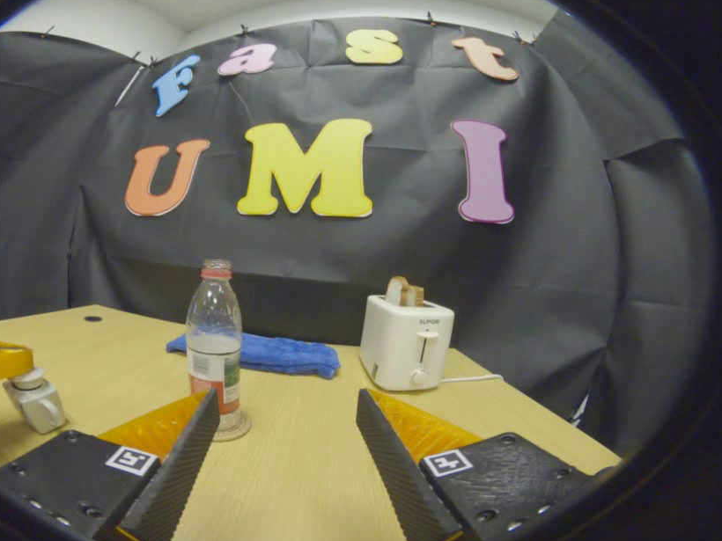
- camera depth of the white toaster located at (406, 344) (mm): 447
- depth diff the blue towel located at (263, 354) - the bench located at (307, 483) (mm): 318
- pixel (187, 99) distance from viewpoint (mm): 809
